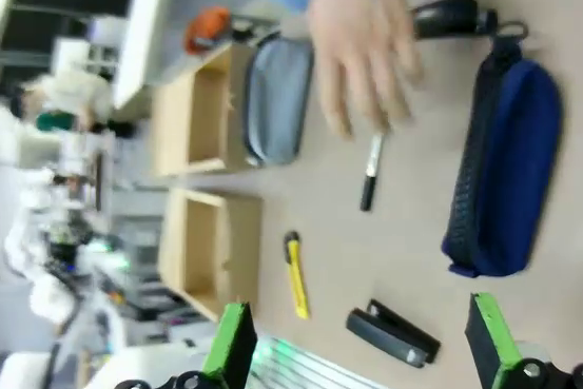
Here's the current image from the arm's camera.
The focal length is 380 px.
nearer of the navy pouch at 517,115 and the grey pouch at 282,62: navy pouch
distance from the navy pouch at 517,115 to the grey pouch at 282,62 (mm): 405
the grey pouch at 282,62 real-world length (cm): 22
